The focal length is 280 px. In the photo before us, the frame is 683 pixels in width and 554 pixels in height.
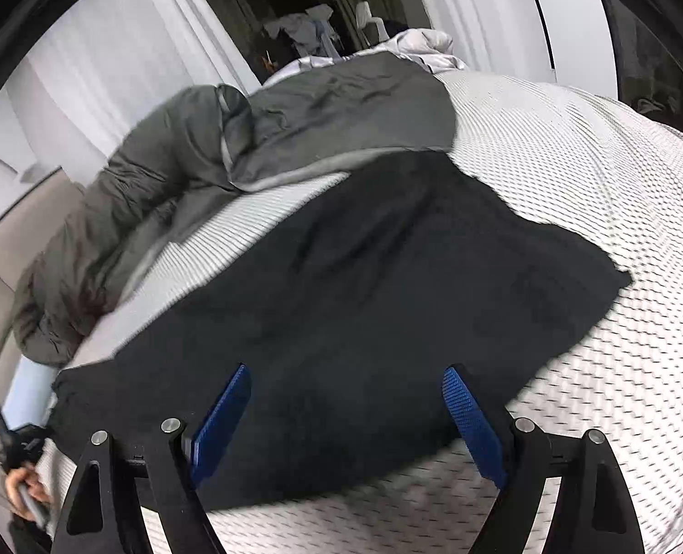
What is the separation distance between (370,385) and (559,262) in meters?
0.147

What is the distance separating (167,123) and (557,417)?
84.5 cm

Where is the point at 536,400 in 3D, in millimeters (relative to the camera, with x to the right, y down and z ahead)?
(110, 67, 120)

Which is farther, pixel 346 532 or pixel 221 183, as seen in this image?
pixel 221 183

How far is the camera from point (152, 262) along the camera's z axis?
576mm

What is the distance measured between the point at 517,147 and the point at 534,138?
0.041m

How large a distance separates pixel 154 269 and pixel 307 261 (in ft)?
1.656

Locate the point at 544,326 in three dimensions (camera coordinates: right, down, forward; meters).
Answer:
(0.115, 0.026, 0.128)

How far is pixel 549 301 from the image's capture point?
0.133 metres

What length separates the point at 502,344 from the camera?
0.133 metres

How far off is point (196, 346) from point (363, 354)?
0.190 metres

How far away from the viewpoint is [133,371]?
29.0 cm

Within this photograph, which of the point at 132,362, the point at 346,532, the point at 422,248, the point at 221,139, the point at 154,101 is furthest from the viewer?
the point at 154,101

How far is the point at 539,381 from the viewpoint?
4.93 inches

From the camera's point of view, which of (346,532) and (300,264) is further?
(300,264)

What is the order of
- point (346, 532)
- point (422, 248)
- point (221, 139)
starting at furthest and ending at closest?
point (221, 139) > point (422, 248) > point (346, 532)

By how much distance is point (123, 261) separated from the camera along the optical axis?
54.4 centimetres

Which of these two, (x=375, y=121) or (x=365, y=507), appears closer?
(x=365, y=507)

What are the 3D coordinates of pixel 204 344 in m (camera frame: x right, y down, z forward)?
(-0.140, 0.067, 0.257)

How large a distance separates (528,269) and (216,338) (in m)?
0.271

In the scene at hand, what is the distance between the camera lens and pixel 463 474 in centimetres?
10.9

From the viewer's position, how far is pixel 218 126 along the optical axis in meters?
0.551

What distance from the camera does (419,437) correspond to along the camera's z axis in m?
0.126
